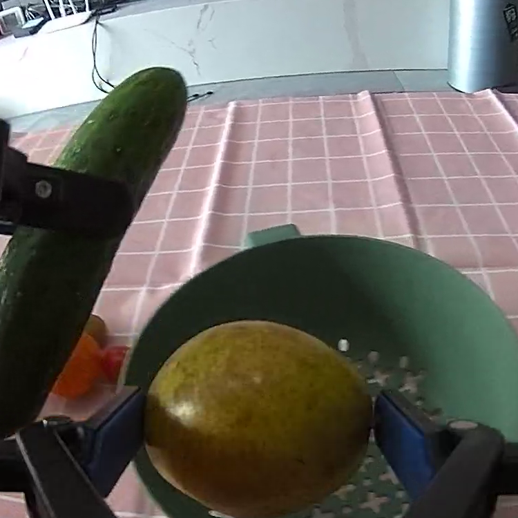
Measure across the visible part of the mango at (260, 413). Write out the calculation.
Actual size ≈ 4.8 cm
Edges: (205, 506), (308, 334)
Size in pixels = √((308 − 205)² + (506 − 334)²) = 200 px
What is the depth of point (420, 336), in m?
0.301
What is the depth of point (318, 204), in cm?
47.0
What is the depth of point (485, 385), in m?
0.251
